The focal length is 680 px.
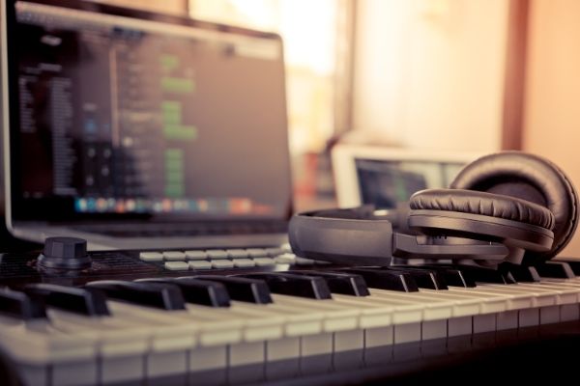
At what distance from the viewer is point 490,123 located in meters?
1.57

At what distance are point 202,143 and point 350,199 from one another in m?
0.36

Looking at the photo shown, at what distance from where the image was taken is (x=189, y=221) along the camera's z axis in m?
1.02

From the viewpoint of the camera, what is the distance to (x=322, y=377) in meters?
0.46

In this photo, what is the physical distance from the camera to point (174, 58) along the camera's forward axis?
1.03m

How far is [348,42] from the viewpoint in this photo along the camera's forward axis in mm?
2094

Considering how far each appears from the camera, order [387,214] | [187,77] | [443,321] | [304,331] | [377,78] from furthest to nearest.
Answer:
[377,78]
[187,77]
[387,214]
[443,321]
[304,331]

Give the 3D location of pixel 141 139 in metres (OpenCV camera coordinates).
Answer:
(-0.22, -0.08, 0.99)

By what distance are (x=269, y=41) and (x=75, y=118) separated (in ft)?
1.17

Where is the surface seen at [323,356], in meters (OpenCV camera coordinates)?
(0.02, 0.12, 0.48)

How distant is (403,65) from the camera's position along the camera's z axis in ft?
6.38

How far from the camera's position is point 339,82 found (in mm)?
2088

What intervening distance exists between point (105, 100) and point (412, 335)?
0.60 meters

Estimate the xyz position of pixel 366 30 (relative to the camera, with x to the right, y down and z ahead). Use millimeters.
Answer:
(235, -498, 2088)

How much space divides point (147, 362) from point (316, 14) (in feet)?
5.73

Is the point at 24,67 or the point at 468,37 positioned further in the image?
the point at 468,37

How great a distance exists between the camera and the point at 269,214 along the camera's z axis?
3.61 feet

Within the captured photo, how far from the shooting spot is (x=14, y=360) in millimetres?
354

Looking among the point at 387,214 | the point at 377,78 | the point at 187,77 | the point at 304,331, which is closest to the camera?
the point at 304,331

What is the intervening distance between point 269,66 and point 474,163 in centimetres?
47

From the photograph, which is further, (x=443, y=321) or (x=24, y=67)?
(x=24, y=67)

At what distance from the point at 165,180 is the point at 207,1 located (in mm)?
800
